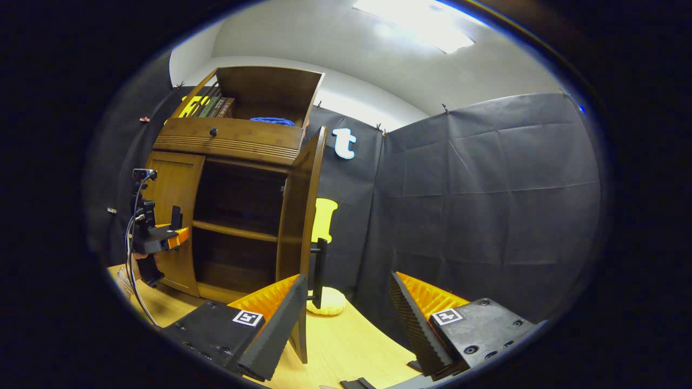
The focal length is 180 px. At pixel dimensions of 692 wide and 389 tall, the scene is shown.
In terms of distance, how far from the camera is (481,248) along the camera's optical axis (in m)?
0.56

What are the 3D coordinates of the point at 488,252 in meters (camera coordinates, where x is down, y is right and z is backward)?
(0.261, 0.605, -0.520)

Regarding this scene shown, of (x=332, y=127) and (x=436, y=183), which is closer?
(x=436, y=183)

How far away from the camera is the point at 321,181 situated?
1.17 m

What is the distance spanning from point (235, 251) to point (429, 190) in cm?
111.1

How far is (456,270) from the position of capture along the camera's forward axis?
62.5 centimetres

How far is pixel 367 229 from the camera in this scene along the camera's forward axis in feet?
4.18

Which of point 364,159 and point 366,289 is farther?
point 364,159

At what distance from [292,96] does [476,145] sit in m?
1.05

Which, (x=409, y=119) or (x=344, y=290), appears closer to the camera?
(x=344, y=290)

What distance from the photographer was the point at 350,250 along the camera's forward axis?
1217 millimetres

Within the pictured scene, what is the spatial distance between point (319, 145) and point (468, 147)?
884mm

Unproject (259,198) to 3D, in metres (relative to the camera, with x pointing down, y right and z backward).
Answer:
(-0.004, -0.446, -0.795)

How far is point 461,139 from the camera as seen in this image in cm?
77.3

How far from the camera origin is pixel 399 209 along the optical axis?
1067 millimetres

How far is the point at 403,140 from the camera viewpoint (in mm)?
1225

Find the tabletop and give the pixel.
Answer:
[346, 351]

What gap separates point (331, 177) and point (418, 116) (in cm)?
211.3
